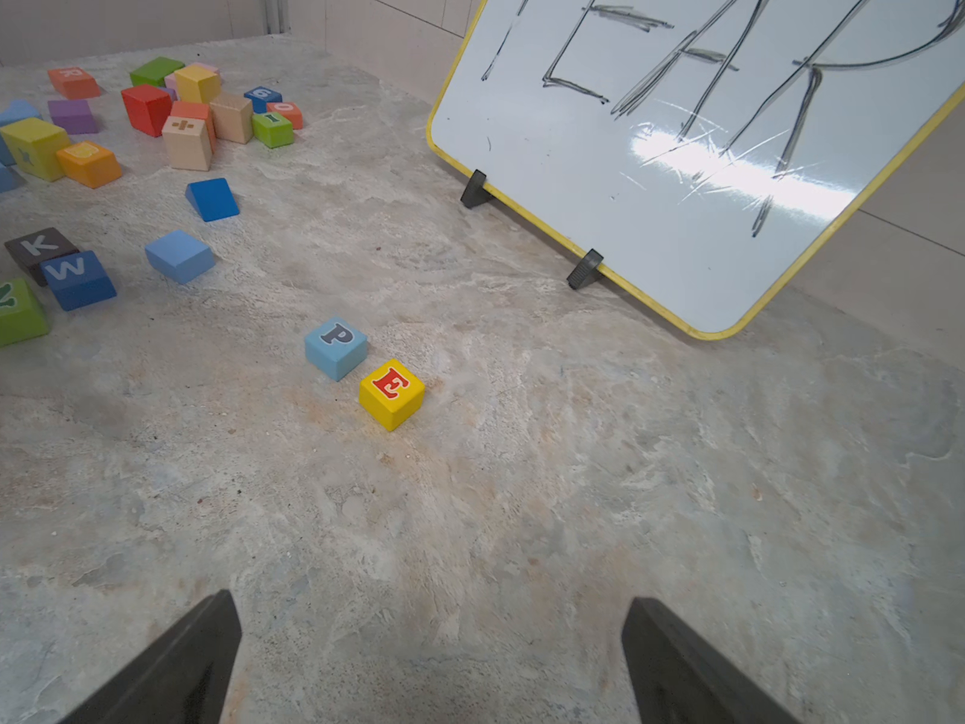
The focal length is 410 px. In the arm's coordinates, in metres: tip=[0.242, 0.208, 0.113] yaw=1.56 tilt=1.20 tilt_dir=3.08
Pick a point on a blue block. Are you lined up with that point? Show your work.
Blue block: at (335, 342)
Where the gripper would land, going straight down: (391, 689)
Error right in the image ≈ -0.051 m
Error up in the image ≈ 0.164 m
Image right, in the arm's axes = (cos(yaw), sin(yaw)) = (cos(1.56), sin(1.56)) = (0.011, 1.000)
Image up, in the arm's axes = (-sin(yaw), cos(yaw)) = (-1.000, 0.011)
Move = error right × image right + error up × image up = -0.051 × (0.011, 1.000) + 0.164 × (-1.000, 0.011) = (-0.165, -0.049) m
Target = tip + move = (0.242, 0.208) + (-0.165, -0.049) = (0.077, 0.159) m
Distance to move = √((-0.165)² + (-0.049)²) = 0.172 m
Lined up (within 0.02 m)? 0.172 ≥ 0.02, so no
